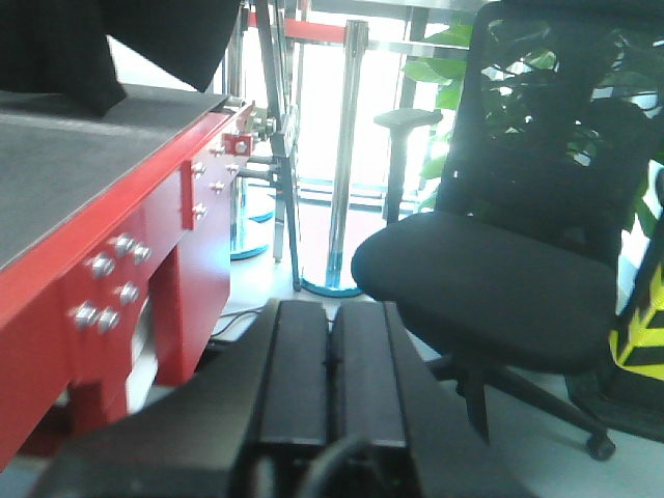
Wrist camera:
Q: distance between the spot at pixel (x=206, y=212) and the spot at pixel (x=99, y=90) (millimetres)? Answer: 212 millimetres
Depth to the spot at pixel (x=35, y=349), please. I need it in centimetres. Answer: 31.2 centimetres
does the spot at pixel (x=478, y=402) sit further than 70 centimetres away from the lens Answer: Yes
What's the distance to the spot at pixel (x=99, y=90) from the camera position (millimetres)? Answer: 669 millimetres
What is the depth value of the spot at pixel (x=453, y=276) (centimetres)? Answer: 100.4 centimetres
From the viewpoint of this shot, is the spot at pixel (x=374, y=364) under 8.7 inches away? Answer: Yes
